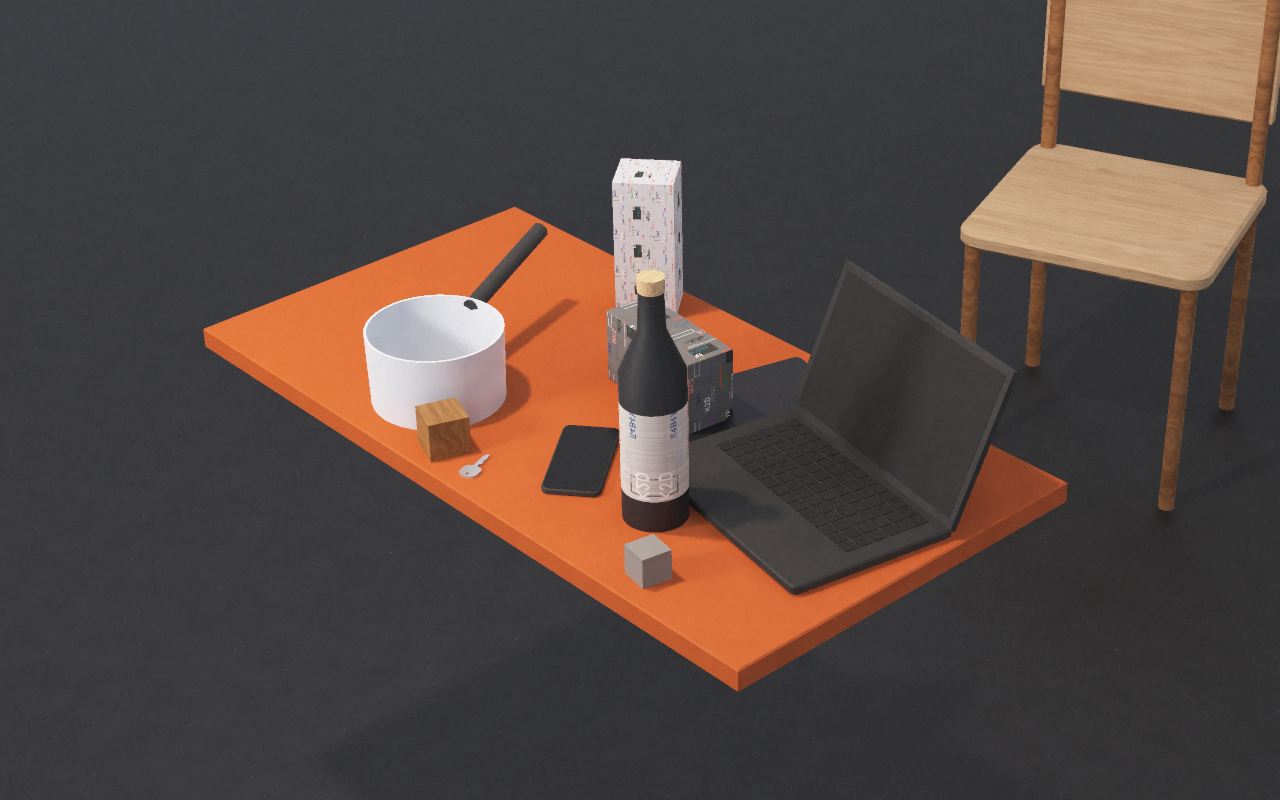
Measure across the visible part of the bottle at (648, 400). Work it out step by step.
Physical size ~ 7.5 cm
Endpoints: (618, 401), (687, 400)
Size in pixels = sqrt((687 - 618)**2 + (401 - 400)**2) = 69 px
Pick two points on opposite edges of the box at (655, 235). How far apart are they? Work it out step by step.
Physical size ~ 8.5 cm
Endpoints: (614, 235), (681, 235)
Size in pixels = 681 - 614 = 67 px
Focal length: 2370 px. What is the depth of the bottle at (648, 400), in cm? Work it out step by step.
Distance = focal length * physical size / size in pixels = 2370 * 7.5 / 69 = 257.6 cm
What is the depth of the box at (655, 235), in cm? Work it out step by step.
Distance = focal length * physical size / size in pixels = 2370 * 8.5 / 67 = 300.7 cm
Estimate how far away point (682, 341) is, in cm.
280.7
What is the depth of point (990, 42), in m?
5.991
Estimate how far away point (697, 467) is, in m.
2.720
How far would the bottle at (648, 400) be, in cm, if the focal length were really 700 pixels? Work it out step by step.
Distance = focal length * physical size / size in pixels = 700 * 7.5 / 69 = 76.1 cm
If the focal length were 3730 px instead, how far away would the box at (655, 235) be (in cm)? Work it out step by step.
Distance = focal length * physical size / size in pixels = 3730 * 8.5 / 67 = 473.2 cm
